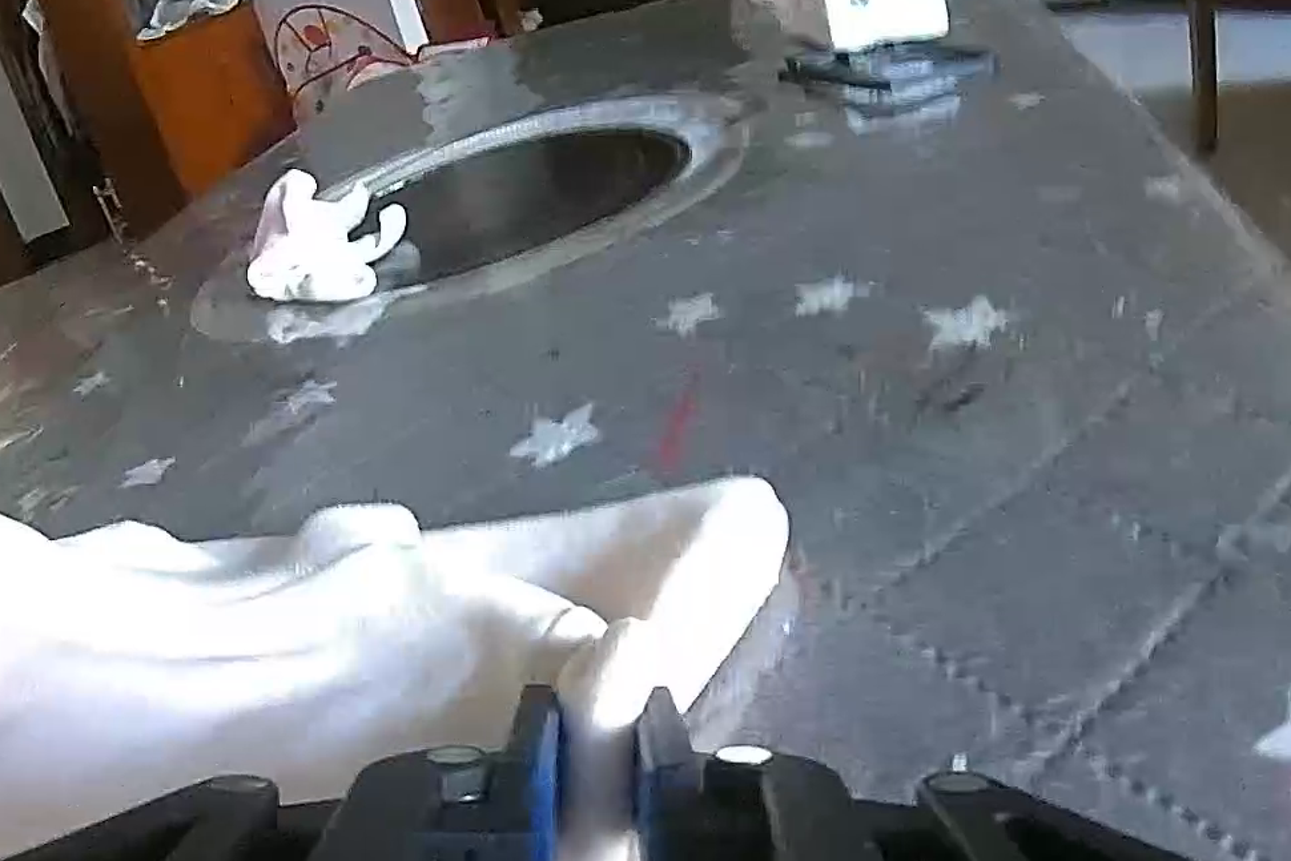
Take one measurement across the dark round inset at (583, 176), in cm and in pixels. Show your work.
Real span ≈ 15.5 cm
Opposite edges: (405, 234), (685, 143)
Span in pixels = √((685 - 405)² + (234 - 143)²) = 294 px
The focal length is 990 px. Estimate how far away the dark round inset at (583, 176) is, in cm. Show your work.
Depth = focal length · real span / span in pixels = 990 · 15.5 / 294 = 52.2 cm
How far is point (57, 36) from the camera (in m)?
2.850
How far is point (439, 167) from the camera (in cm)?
60.6
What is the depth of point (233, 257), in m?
0.570
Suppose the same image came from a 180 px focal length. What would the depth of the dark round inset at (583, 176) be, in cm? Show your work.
Depth = focal length · real span / span in pixels = 180 · 15.5 / 294 = 9.5 cm
